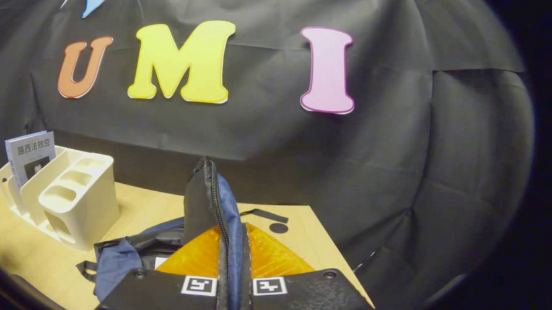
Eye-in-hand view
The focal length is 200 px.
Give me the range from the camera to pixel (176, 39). 507 millimeters.
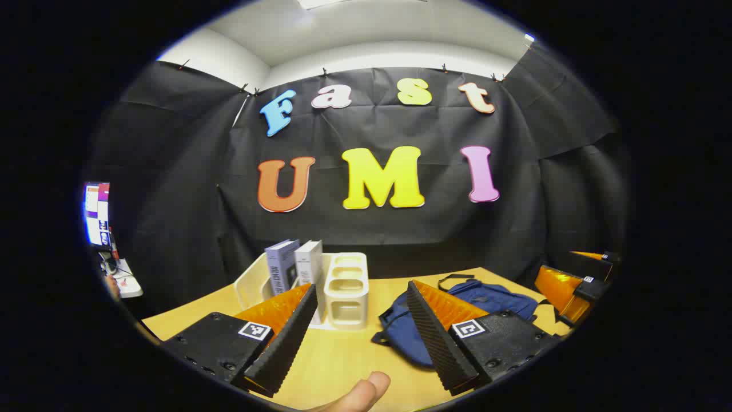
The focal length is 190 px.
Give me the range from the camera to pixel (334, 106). 823 millimeters.
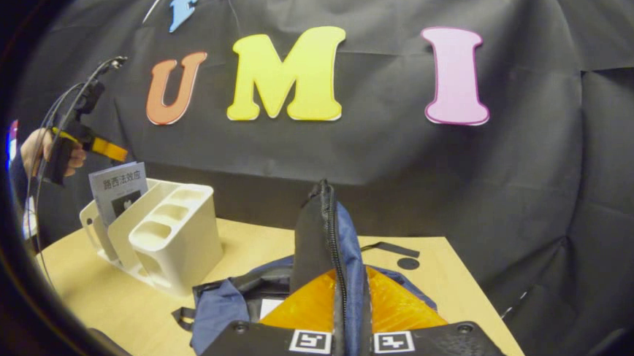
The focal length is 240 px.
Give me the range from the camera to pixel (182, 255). 370 millimeters.
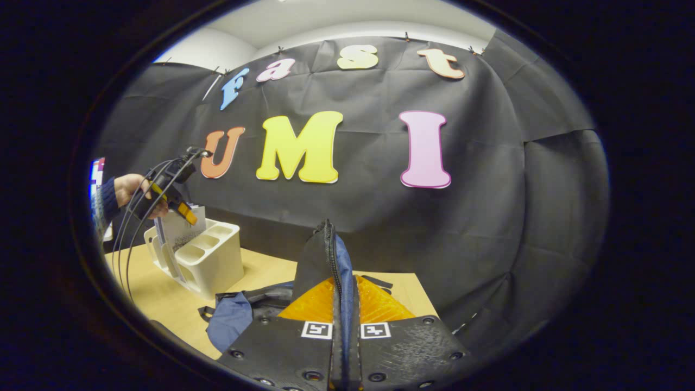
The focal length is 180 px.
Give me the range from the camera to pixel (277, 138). 641 millimeters.
